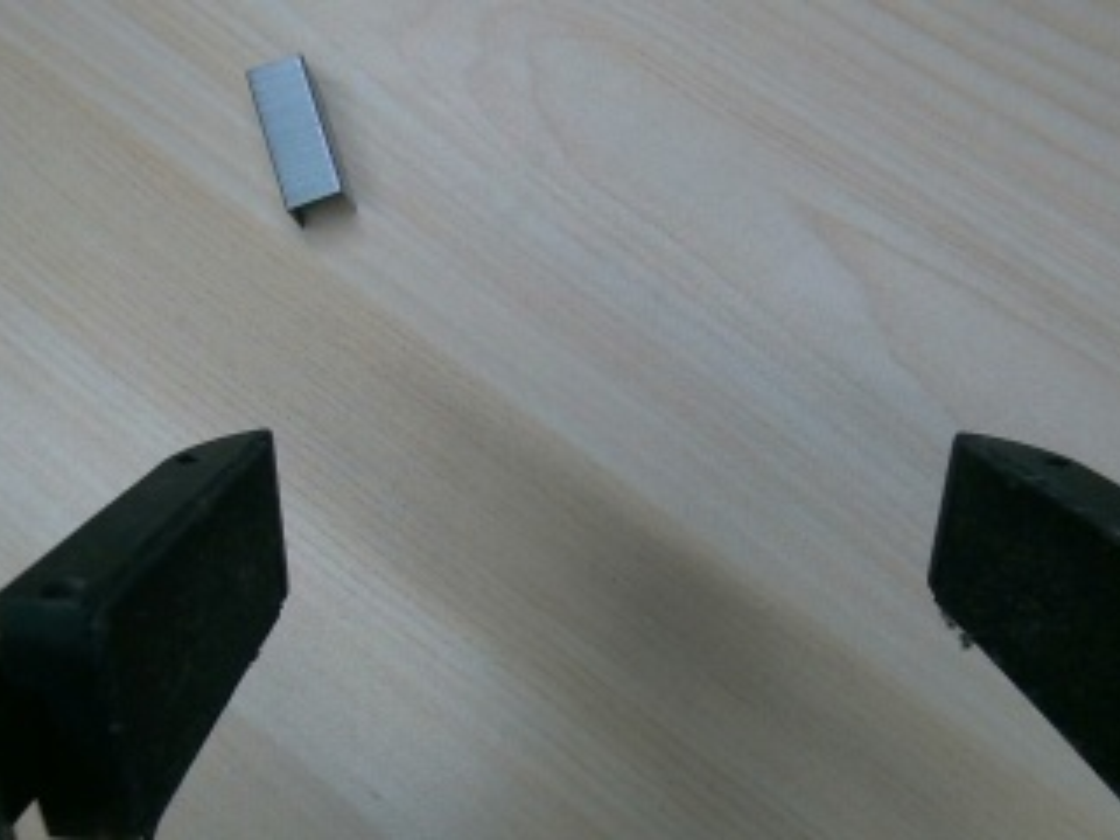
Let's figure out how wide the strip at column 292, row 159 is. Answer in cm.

About 1.3 cm, judging by the image.

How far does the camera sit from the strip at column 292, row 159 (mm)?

It's roughly 157 mm from the lens.

